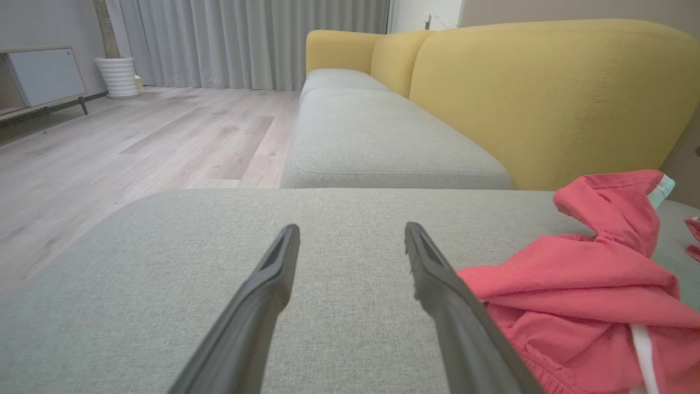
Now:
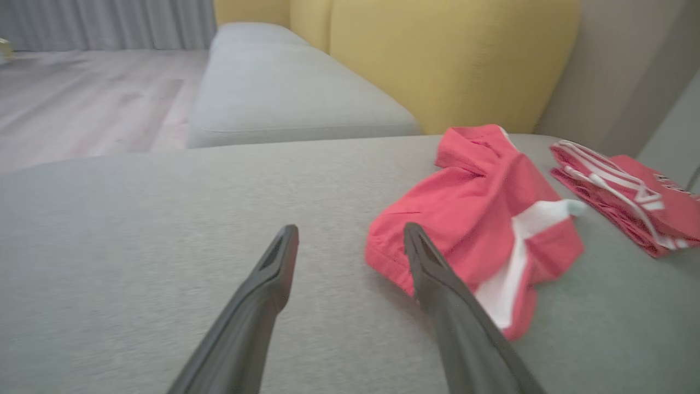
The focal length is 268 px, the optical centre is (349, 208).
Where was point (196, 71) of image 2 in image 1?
[284, 110]
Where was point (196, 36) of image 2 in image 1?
[286, 79]
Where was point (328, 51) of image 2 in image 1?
[408, 97]
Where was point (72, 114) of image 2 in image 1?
[182, 141]
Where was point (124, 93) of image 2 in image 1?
[224, 125]
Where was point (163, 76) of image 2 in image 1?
[257, 113]
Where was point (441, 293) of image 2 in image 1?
on the gripper
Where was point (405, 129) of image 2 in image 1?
[496, 181]
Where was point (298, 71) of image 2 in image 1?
[384, 117]
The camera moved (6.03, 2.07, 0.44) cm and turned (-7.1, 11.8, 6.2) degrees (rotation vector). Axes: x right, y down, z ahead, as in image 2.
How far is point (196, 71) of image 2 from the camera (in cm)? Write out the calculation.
Match in image 1: (284, 110)
Lens distortion: small
Corrected for the turn = (284, 110) rotated by (7.1, -11.8, -6.2) degrees = (202, 72)
Disparity in x = 202 - 196 = 6 px, too small to triangulate
Depth by eye ~ 220.3 cm
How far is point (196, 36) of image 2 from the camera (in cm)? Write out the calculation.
Match in image 1: (286, 79)
Lens distortion: small
Corrected for the turn = (286, 79) rotated by (7.1, -11.8, -6.2) degrees = (198, 34)
Disparity in x = 198 - 196 = 2 px, too small to triangulate
Depth by eye ~ 292.8 cm
